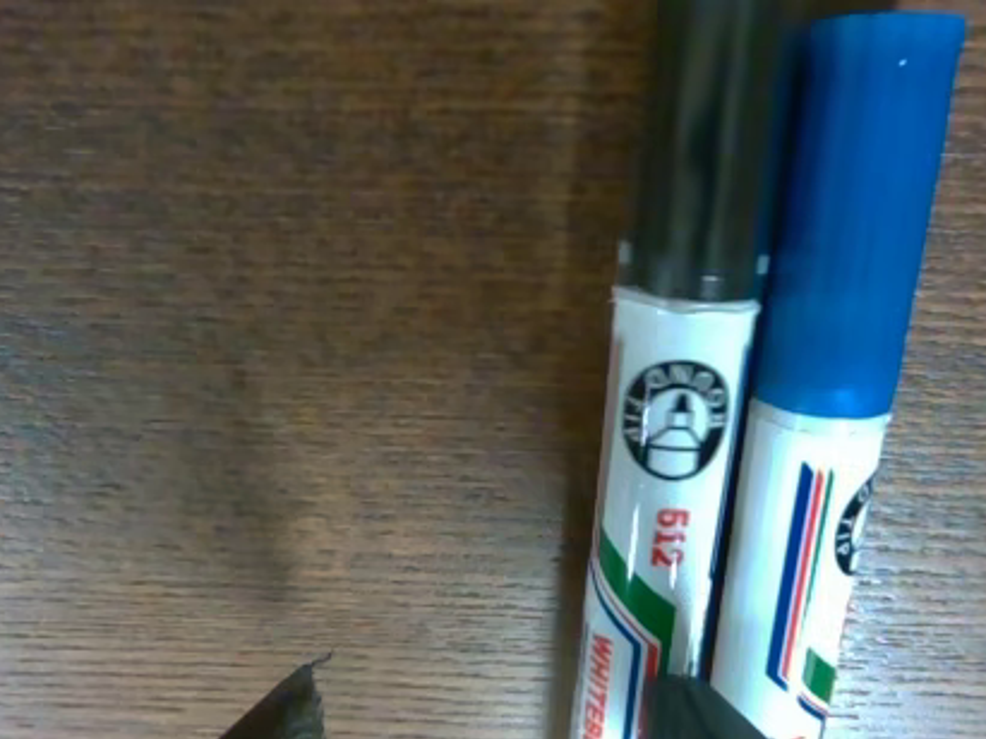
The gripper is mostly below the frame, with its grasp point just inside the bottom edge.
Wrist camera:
To center the gripper on the white marker located at (x=879, y=58), go left or right?
[a] left [b] right
b
